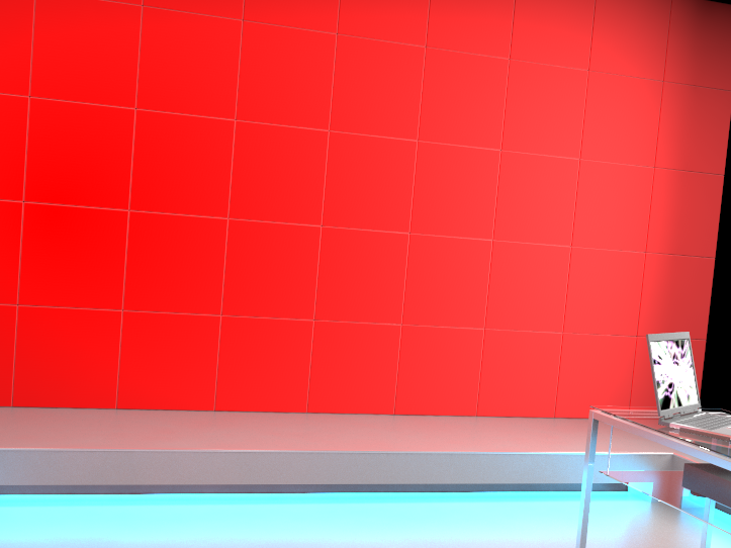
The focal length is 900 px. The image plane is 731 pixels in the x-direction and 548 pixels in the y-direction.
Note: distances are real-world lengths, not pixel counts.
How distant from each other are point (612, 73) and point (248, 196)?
7.35ft

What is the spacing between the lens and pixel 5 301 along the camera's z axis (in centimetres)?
422

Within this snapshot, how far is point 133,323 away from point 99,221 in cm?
53

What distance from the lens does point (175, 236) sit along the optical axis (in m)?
4.47

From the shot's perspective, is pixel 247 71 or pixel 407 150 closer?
pixel 247 71

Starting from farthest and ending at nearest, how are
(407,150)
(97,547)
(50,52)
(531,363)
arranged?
(531,363), (407,150), (50,52), (97,547)

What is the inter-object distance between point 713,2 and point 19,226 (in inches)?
162

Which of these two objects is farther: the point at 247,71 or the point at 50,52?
the point at 247,71

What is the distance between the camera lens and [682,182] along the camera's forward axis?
5.45 metres

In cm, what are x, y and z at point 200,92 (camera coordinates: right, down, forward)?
(-83, -91, 447)

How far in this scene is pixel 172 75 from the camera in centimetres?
442

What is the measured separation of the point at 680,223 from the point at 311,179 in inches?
90.5

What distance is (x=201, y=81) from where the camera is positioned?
14.7ft

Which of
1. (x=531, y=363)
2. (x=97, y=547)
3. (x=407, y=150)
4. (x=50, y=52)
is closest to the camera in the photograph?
(x=97, y=547)

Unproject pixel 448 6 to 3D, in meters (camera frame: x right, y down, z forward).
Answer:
(0.44, -1.44, 4.88)

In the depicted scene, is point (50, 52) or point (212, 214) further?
point (212, 214)

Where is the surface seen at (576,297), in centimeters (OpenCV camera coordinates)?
(122, 14, 527)

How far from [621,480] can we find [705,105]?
3209 millimetres

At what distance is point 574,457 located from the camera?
173 inches

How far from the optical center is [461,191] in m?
4.98

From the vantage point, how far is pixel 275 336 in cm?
468

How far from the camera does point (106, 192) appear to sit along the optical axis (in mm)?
4347

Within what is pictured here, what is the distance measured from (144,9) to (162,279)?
1326 millimetres
